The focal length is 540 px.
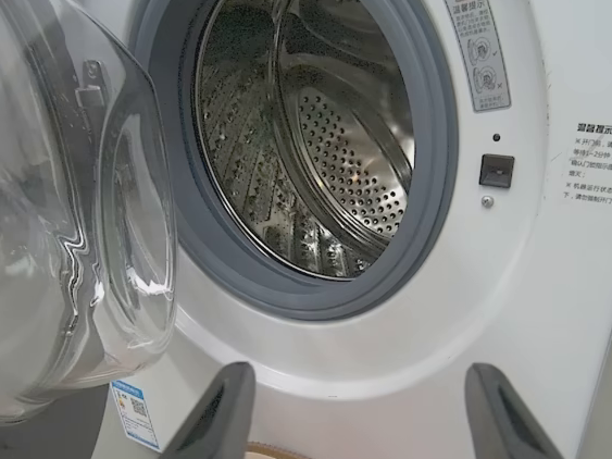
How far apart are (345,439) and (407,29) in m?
0.382

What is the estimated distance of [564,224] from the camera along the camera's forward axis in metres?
0.357

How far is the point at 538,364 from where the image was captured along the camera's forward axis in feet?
1.284

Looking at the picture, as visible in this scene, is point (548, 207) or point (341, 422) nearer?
point (548, 207)

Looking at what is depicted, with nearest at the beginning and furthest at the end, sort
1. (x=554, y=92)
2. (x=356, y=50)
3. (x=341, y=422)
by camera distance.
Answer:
(x=554, y=92)
(x=341, y=422)
(x=356, y=50)

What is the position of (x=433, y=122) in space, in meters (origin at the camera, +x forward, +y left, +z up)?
(0.409, -0.093, 0.077)

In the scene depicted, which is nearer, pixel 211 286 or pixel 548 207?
pixel 548 207

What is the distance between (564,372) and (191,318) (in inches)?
16.40

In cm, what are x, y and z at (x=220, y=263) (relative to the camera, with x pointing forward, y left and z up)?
(59.3, 9.5, -3.9)

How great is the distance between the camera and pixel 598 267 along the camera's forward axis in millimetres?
350

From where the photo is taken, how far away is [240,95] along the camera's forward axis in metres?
0.856

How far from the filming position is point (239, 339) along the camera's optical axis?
603mm

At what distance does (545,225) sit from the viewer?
1.197ft

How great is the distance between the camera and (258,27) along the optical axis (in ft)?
2.740

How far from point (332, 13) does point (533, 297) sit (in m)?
0.588

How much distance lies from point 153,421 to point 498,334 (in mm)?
528

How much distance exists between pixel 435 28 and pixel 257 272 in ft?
1.012

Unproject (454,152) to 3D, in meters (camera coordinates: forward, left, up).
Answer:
(0.412, -0.112, 0.057)

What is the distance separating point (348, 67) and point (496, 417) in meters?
0.813

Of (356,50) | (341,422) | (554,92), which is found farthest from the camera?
(356,50)

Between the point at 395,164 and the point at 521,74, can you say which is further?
the point at 395,164

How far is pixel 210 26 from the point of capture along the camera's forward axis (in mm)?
604

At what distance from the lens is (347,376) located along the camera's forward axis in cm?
52.7
